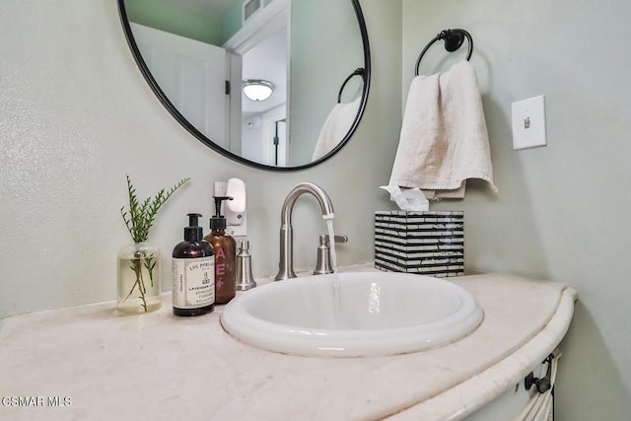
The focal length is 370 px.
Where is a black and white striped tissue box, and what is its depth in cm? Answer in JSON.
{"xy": [420, 243], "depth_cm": 75.1}
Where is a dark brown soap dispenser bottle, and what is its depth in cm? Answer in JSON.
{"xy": [223, 254], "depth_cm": 59.2}
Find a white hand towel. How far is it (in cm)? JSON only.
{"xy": [444, 135], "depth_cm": 84.8}
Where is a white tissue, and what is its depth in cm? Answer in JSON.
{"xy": [407, 198], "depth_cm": 82.4}
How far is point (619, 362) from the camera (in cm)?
63.6
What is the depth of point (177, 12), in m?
0.670
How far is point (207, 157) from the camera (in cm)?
69.7
